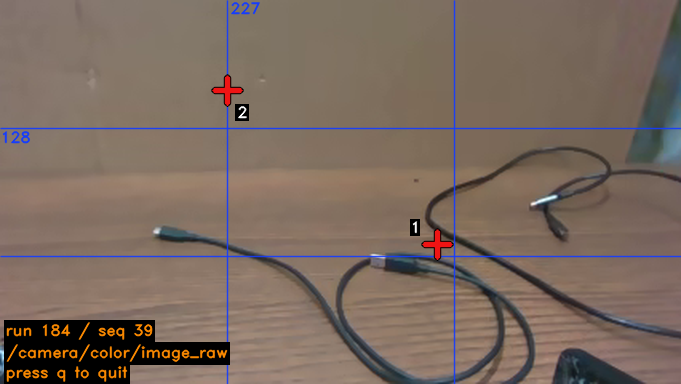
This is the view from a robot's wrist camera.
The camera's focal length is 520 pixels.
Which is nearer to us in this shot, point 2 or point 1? point 1
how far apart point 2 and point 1 about 29.1 cm
